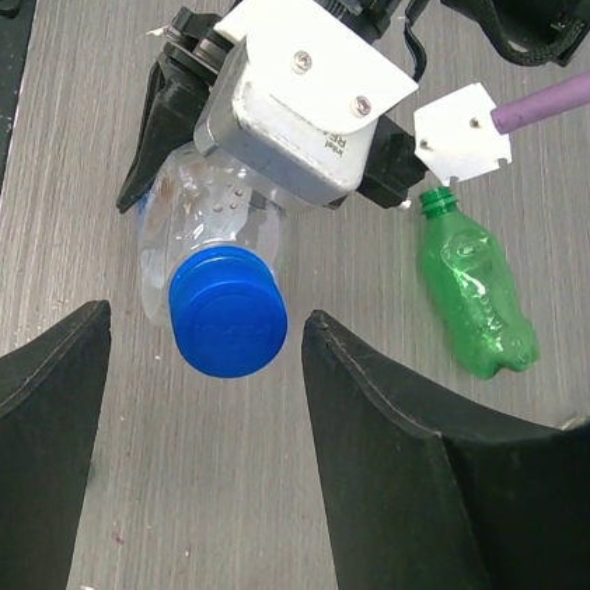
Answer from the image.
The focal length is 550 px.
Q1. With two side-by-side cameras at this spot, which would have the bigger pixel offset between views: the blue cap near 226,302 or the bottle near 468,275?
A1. The blue cap

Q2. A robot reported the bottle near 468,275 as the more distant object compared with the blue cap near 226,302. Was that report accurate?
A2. Yes

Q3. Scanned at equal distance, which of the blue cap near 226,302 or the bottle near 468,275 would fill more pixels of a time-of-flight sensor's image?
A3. The bottle

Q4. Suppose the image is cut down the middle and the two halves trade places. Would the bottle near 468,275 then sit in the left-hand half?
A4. Yes

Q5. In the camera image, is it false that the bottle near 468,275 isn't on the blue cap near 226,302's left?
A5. No

